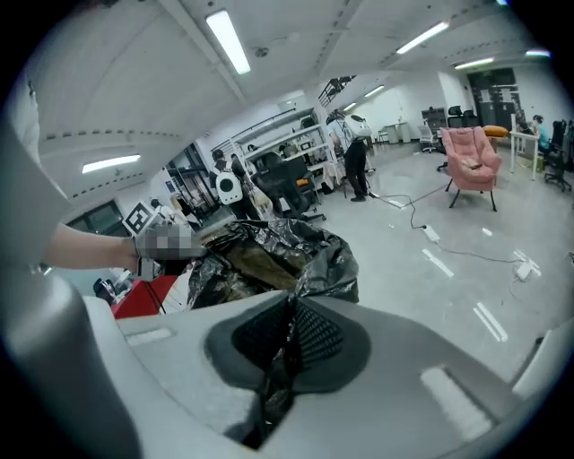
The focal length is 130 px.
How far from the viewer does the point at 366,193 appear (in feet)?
6.856

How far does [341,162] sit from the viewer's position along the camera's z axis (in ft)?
6.777

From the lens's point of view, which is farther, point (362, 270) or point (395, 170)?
point (395, 170)

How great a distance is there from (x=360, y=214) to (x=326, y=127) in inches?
90.82

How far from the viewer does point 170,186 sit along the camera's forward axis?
12.695ft

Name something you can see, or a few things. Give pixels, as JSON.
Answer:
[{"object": "bag", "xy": [268, 255]}]

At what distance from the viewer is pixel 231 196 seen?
5.772 ft

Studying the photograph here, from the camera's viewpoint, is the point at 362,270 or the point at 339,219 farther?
the point at 339,219

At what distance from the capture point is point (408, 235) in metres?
1.087

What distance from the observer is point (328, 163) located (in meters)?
2.396

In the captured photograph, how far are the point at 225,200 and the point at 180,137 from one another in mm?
2912

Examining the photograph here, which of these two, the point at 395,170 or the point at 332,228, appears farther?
the point at 395,170

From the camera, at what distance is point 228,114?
8.356ft

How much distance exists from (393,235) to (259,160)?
1.561 m

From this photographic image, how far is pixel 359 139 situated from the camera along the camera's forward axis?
156.8 cm

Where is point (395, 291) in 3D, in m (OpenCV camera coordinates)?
(0.743, 0.460, 0.754)

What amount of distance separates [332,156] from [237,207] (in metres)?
1.719

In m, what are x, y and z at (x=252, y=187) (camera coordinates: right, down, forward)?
(-0.651, -0.670, 2.262)
